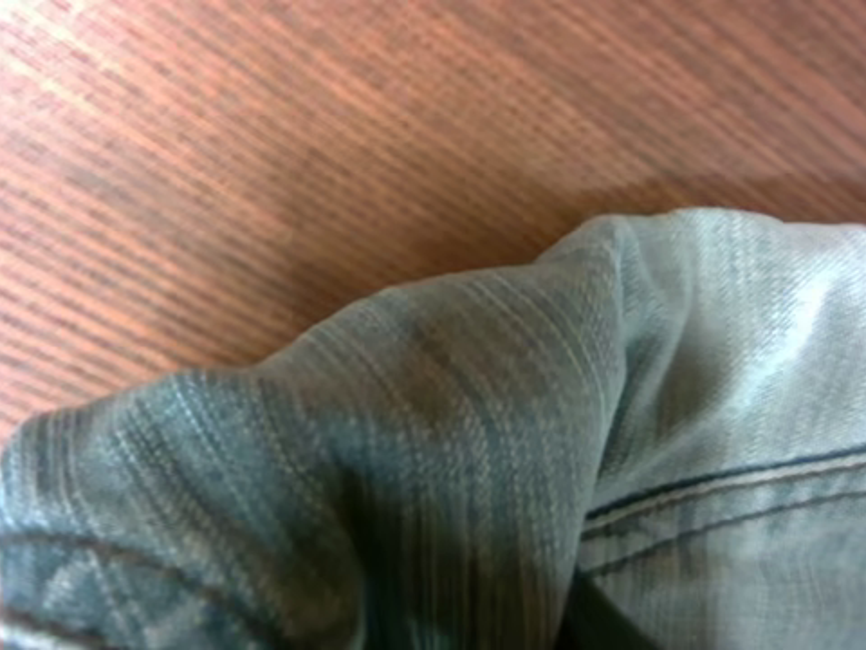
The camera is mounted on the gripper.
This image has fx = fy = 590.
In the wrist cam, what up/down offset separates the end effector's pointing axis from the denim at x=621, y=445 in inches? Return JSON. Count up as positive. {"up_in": 0.2}
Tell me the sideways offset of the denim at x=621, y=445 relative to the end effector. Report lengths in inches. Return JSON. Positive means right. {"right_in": 1.6}
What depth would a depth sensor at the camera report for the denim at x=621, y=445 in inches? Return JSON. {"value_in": 4.2}
